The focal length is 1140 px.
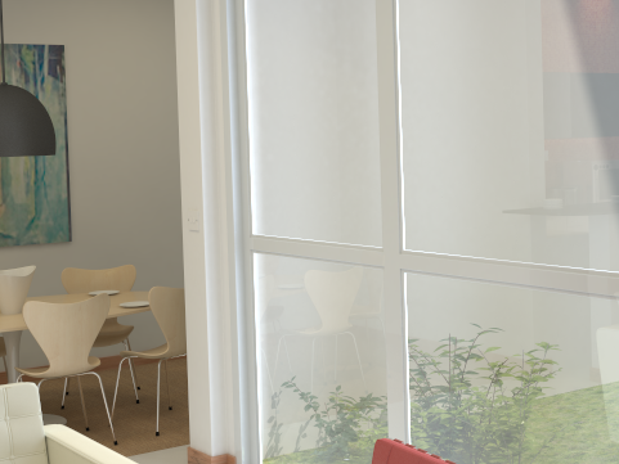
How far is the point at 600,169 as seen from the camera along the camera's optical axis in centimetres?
383

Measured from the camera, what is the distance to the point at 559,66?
3.95 metres

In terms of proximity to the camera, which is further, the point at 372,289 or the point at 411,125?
the point at 372,289

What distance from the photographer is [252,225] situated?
5919 millimetres

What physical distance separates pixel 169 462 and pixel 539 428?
281 centimetres

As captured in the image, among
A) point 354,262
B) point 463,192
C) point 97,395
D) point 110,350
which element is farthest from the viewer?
point 110,350

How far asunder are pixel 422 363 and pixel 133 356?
3015 millimetres

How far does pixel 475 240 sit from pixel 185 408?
379cm

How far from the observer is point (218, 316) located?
611cm

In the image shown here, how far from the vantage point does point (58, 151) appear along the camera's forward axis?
883 cm

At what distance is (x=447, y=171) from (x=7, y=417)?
188cm

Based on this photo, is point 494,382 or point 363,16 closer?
point 494,382

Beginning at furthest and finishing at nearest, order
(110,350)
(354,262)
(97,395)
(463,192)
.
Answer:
(110,350)
(97,395)
(354,262)
(463,192)

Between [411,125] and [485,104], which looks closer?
[485,104]

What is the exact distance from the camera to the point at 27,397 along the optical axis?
163 inches

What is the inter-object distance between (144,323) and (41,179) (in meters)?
1.43

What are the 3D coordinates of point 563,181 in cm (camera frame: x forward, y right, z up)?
(399, 90, 18)

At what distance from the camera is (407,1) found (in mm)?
4675

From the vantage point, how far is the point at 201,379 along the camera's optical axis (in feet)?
20.3

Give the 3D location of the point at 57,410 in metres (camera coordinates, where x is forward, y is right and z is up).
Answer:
(7.83, -1.67, -1.19)

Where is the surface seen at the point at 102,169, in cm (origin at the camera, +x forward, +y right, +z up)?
(904, -161, 50)

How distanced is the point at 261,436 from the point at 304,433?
0.43 meters

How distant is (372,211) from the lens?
4999 mm
